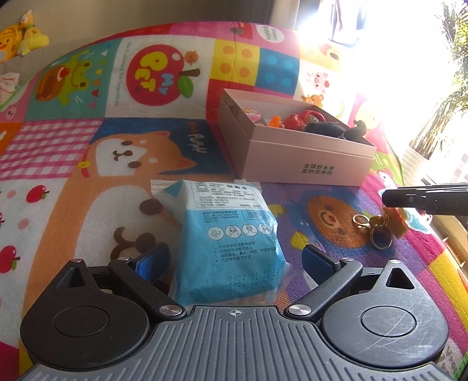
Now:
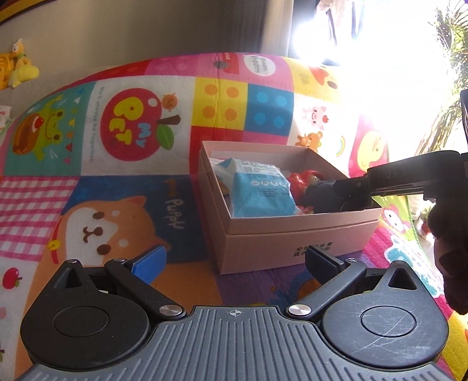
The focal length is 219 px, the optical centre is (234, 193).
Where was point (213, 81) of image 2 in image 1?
[230, 43]
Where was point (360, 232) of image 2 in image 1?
[357, 165]
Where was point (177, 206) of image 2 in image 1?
[199, 138]
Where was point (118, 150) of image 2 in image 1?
[142, 96]
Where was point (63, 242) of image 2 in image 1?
[94, 162]
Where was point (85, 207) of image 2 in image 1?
[113, 138]
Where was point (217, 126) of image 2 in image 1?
[232, 81]
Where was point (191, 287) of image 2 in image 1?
hidden
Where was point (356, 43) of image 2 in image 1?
[361, 27]
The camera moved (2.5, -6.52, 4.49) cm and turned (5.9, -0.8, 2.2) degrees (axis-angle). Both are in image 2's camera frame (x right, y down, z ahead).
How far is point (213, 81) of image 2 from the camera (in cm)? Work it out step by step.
Match in image 1: (230, 43)
Lens distortion: too large to triangulate
Estimated depth ≈ 37.0 cm
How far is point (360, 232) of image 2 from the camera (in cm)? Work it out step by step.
Match in image 1: (357, 165)
Lens distortion: too large to triangulate
Estimated depth ≈ 22.2 cm
